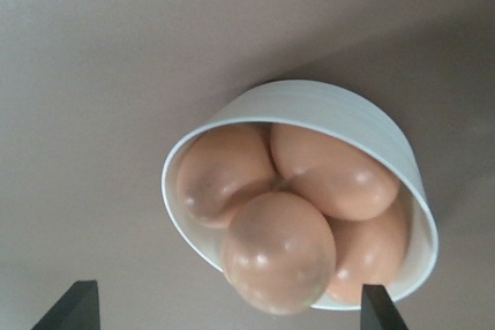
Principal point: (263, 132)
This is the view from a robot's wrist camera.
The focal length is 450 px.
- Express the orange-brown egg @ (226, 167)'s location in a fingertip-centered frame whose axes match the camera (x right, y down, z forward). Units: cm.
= (-0.4, -4.5, 1.9)
